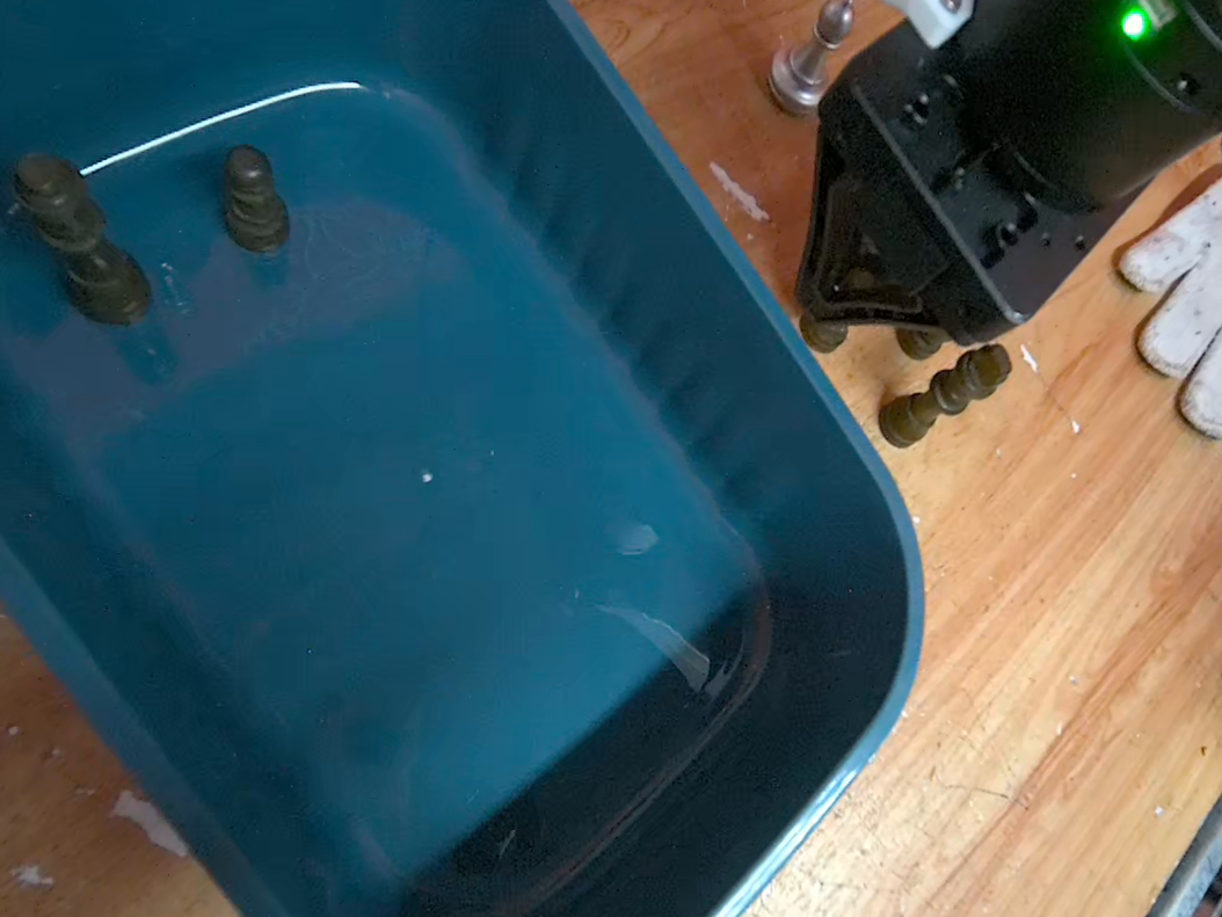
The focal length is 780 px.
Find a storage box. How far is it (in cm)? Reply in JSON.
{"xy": [624, 271], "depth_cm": 22.8}
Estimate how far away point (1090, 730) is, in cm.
30.0
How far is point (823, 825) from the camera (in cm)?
24.8
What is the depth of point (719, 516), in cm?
25.2
